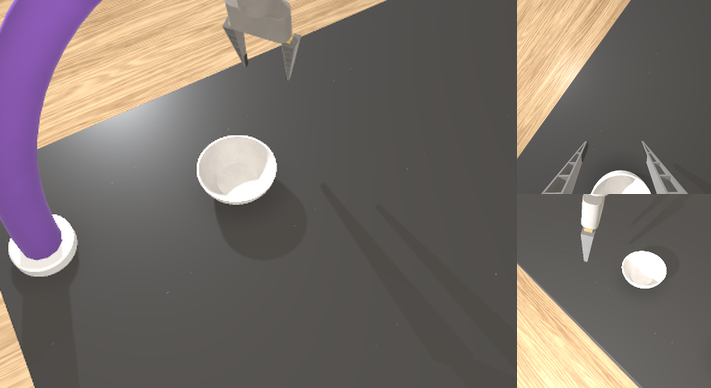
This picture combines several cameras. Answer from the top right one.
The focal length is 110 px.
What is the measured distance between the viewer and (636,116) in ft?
0.781

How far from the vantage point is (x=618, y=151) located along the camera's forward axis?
0.239m

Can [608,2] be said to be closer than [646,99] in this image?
No

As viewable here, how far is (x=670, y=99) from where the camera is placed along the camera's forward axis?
238mm

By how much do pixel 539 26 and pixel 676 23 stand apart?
3.916 ft

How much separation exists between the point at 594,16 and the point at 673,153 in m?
1.166

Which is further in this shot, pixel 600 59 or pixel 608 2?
pixel 608 2

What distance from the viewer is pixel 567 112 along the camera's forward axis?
236 millimetres

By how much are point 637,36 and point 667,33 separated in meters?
0.064

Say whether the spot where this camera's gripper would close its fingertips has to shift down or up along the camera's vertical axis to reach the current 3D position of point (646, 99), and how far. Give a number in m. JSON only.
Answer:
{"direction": "up", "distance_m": 0.053}

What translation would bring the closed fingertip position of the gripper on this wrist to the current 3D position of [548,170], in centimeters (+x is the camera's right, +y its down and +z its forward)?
(-13.8, 9.8, 9.9)

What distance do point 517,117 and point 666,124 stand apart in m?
1.255

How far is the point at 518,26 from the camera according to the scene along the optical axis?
0.992 metres

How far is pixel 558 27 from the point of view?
39.25 inches

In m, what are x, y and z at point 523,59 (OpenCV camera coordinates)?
(-0.802, -0.337, 0.999)

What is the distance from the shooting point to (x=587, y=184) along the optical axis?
0.787 ft

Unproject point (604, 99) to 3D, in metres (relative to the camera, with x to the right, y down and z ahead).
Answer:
(-0.021, 0.005, 0.236)

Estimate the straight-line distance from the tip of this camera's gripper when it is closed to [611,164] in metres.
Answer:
0.132

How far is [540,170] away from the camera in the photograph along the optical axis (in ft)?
0.779

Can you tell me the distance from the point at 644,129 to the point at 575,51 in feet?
3.250

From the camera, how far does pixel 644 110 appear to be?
238 millimetres

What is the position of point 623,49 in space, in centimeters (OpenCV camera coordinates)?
(1.9, -9.9, 23.4)

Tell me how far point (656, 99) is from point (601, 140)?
0.145m

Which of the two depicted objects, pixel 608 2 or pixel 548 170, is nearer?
pixel 548 170
